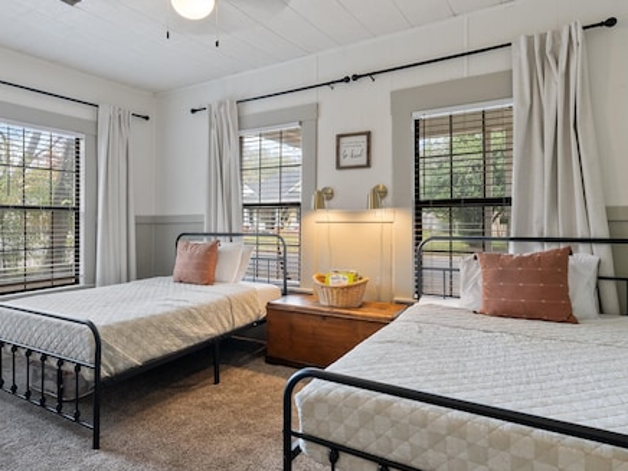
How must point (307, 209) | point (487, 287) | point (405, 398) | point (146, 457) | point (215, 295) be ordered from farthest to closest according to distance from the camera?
point (307, 209) → point (215, 295) → point (487, 287) → point (146, 457) → point (405, 398)

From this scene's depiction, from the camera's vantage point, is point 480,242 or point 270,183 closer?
point 480,242

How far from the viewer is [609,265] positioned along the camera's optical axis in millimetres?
2762

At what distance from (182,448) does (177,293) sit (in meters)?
1.34

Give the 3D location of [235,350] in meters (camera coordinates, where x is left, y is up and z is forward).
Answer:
(0.73, -1.04, 3.84)

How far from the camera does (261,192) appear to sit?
4193mm

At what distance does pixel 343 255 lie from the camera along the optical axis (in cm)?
374

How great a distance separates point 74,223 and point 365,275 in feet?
9.66

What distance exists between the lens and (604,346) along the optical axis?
2058 mm

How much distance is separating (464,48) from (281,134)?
1727 millimetres

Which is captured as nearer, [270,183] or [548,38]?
[548,38]

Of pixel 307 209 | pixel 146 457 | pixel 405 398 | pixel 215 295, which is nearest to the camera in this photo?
pixel 405 398

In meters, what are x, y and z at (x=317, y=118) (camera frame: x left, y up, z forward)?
(-0.02, 1.07, 3.83)

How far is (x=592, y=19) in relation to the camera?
9.32 feet

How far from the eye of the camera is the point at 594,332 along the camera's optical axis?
7.48ft

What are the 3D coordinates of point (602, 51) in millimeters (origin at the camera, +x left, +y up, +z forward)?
(-1817, 1179, 2830)

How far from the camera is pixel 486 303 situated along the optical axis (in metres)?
2.63

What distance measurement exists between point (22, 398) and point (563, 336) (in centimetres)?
308

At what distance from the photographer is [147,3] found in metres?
2.72

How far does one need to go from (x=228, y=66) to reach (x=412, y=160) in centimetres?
203

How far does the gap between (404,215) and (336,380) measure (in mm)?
2285

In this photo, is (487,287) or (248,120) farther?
(248,120)

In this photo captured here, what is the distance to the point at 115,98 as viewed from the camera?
4.36m
